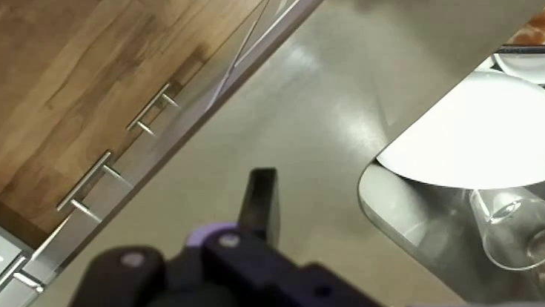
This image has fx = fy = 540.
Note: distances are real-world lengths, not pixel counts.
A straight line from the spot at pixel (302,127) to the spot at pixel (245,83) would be 0.04 meters long.
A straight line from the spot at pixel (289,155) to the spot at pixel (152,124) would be 0.78 meters long.
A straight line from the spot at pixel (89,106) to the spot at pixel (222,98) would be 1.10 meters long.
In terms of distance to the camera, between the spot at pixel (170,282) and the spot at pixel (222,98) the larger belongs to the spot at pixel (222,98).
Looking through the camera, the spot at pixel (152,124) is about 1.09 meters away.
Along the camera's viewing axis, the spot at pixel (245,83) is 0.33 meters out.
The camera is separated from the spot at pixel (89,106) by 1.37 meters.
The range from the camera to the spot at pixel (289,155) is 0.35 meters.
